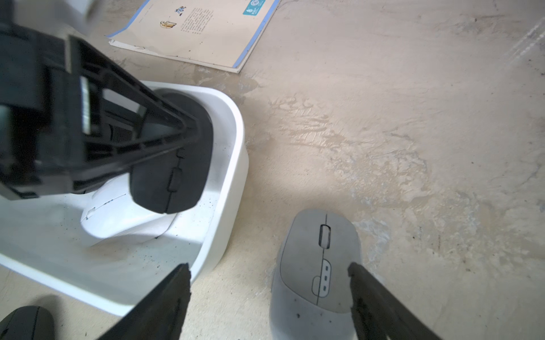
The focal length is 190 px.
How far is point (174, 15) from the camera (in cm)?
33.9
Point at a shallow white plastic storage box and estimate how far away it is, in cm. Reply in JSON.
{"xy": [194, 240], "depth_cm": 19.2}
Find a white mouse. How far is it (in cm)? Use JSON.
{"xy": [112, 216], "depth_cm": 18.2}
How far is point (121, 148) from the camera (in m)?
0.110
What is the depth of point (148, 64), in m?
0.307
